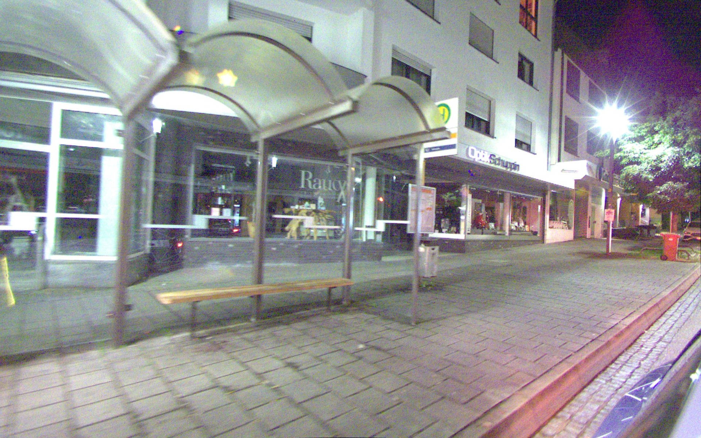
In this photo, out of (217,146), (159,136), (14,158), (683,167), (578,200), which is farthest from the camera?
(578,200)

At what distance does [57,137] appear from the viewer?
6068 millimetres

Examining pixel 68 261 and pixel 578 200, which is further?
pixel 578 200

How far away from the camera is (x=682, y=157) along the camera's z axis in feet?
40.8

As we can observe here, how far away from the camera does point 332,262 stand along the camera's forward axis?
943 cm

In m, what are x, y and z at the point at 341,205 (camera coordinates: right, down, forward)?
(-0.17, -0.37, 14.73)

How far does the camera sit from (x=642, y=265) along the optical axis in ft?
33.5

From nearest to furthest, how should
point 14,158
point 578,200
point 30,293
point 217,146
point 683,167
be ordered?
point 30,293 < point 217,146 < point 14,158 < point 683,167 < point 578,200

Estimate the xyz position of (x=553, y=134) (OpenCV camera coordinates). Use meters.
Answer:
(10.34, -3.83, 18.03)

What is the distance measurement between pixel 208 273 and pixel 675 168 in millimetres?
15636

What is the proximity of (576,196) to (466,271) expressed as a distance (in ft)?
52.6

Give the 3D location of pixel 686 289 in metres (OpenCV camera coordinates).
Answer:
(6.97, 1.48, 7.42)

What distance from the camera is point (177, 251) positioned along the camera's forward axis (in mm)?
8160

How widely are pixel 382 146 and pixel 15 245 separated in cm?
881

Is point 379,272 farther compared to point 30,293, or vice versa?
point 379,272

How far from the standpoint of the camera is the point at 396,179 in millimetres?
14202

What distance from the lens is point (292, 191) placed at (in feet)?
55.9

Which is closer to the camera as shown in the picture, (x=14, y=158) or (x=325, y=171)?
(x=14, y=158)

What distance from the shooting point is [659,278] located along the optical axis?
8.01m

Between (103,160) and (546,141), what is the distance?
18.2m

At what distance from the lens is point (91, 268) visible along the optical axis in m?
6.11

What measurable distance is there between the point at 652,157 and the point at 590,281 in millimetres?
9324

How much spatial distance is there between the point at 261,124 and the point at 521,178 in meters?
13.2
